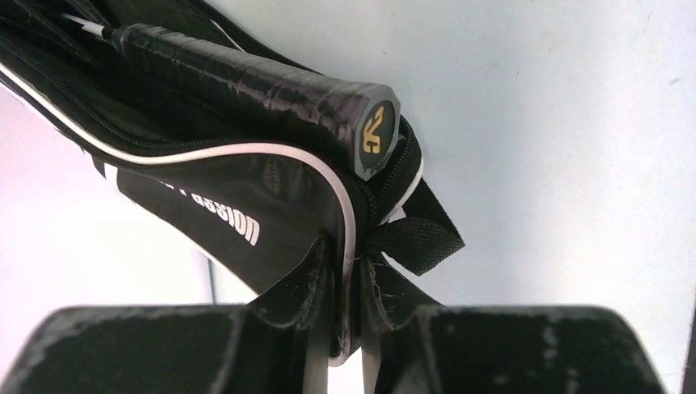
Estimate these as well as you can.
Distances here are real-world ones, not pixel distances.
<question>Point (248, 112) from point (197, 158), distance?</question>
<answer>1.1 inches</answer>
<question>Compute the depth of point (496, 24) in camera coordinates.</question>
<answer>5.1 inches</answer>
<question>Estimate how far from the lens point (248, 112) is.</question>
<answer>5.6 inches</answer>
<question>Please determine whether point (199, 103) is closer to the camera than point (197, 158). Write 1 for yes and 0 for no.</question>
<answer>0</answer>
<question>Report the depth value at point (351, 150).</question>
<answer>4.6 inches</answer>
<question>Please determine how far apart point (551, 56) and point (199, 103) are.</question>
<answer>5.7 inches</answer>
